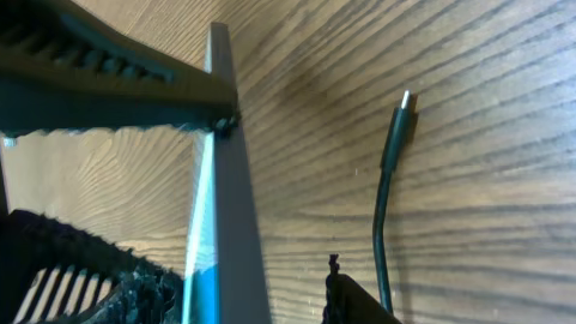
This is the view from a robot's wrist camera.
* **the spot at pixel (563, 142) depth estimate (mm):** 133
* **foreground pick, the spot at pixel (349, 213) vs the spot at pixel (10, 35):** spot at pixel (10, 35)
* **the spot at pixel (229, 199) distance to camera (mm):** 76
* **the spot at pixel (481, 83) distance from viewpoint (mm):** 149
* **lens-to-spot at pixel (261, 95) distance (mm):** 238
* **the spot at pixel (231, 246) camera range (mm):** 71
